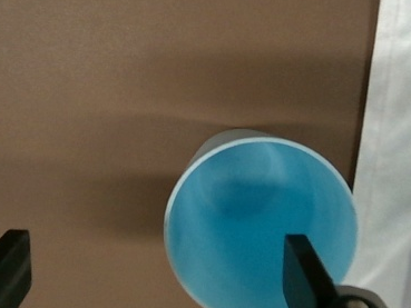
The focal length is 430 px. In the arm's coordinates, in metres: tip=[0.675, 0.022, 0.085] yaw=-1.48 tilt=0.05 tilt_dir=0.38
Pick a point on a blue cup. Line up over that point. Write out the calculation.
Blue cup: at (261, 228)
Going straight down, the gripper lands at: (159, 243)
Offset right in the picture ≈ 0.051 m
Offset up in the picture ≈ -0.018 m (measured parallel to the ground, though from here the point appears above the landing spot)
Picture right, in the arm's axes = (cos(yaw), sin(yaw)) = (cos(-1.48), sin(-1.48)) = (0.091, -0.996)
Picture up, in the arm's axes = (-sin(yaw), cos(yaw)) = (0.996, 0.091)
Move = offset right × picture right + offset up × picture up = 0.051 × (0.091, -0.996) + (-0.018) × (0.996, 0.091) = (-0.013, -0.052) m
Goal = tip + move = (0.675, 0.022) + (-0.013, -0.052) = (0.662, -0.030) m
Distance to move = √((-0.013)² + (-0.052)²) = 0.054 m
Lined up already (within 0.02 m)? 0.054 ≥ 0.02, so no
